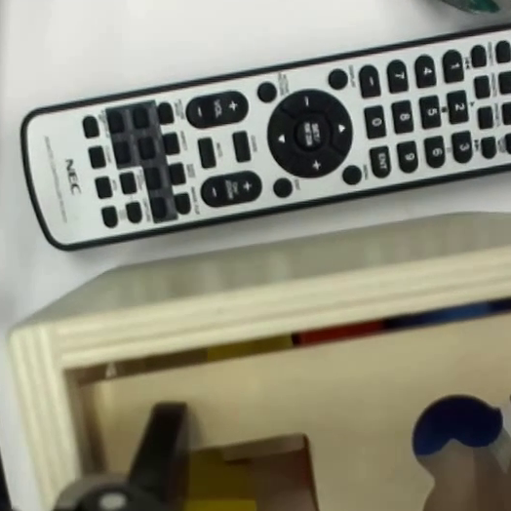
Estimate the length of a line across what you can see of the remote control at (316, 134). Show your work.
True size ≈ 4.7 cm
Edge pixels: (303, 62), (328, 201)
Size in the image = √((328 - 303)² + (201 - 62)²) = 141 px
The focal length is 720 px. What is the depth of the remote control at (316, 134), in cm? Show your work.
Distance = focal length × true size / size in the image = 720 × 4.7 / 141 = 24.0 cm
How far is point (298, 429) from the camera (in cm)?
15.7
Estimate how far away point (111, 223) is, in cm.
24.1
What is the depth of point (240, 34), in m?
0.257
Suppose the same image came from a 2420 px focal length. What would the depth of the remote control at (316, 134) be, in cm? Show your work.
Distance = focal length × true size / size in the image = 2420 × 4.7 / 141 = 80.7 cm
